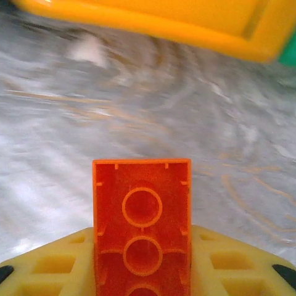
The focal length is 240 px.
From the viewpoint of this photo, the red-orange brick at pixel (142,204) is 85 millimeters away.
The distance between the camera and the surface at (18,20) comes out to 143 millimeters.
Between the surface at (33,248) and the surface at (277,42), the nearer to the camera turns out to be the surface at (277,42).
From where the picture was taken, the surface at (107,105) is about 139 millimeters away.
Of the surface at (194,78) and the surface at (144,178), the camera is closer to the surface at (144,178).
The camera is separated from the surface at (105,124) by 138 millimeters.
